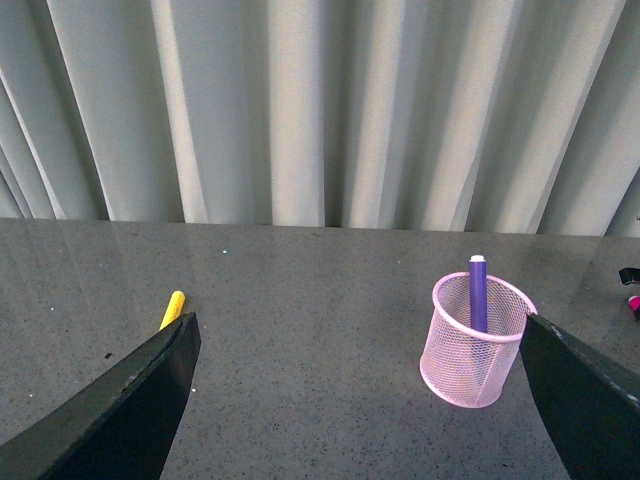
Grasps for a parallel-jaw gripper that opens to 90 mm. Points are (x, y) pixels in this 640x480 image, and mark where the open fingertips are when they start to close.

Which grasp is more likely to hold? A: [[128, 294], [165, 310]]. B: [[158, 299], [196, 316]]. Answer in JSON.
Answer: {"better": "B", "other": "misses"}

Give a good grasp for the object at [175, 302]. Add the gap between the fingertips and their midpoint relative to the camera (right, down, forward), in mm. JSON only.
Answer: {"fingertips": [[161, 310], [189, 311]], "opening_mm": 33, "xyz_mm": [-169, 76, 466]}

